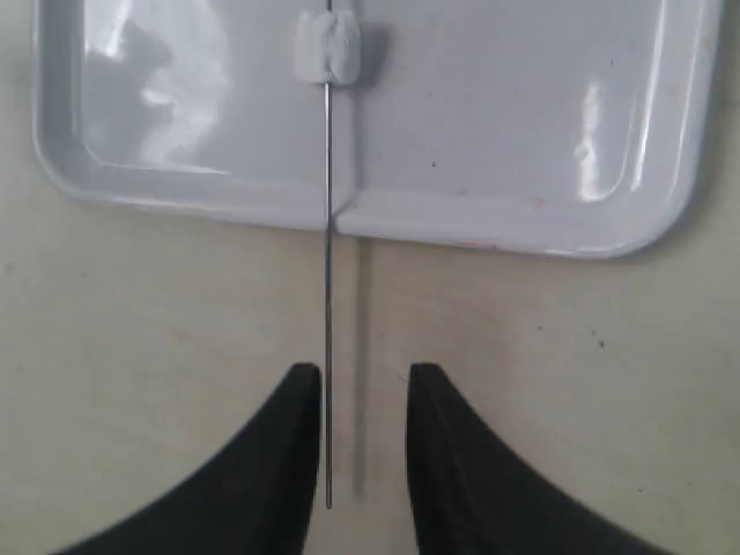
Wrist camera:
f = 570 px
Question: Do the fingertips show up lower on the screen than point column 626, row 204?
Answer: Yes.

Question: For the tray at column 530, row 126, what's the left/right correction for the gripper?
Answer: Right by 6.0 cm.

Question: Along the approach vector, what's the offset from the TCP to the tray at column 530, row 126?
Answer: ~10.8 cm.

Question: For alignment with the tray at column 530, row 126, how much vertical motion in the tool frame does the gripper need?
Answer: Up by 4.3 cm.

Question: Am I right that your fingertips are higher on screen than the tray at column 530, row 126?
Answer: No.

